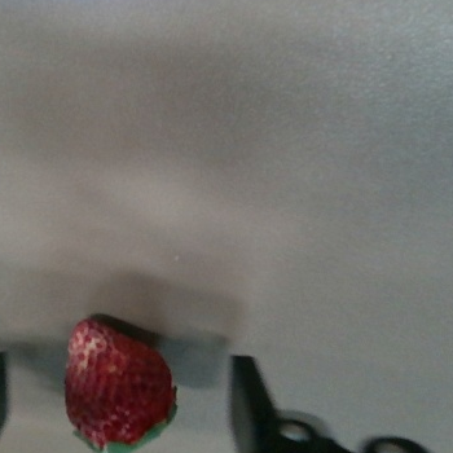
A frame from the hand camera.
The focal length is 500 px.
Is the separation between the strawberry and the tool tip below 2 inches? Write 1 for yes and 0 for no.
Answer:
1
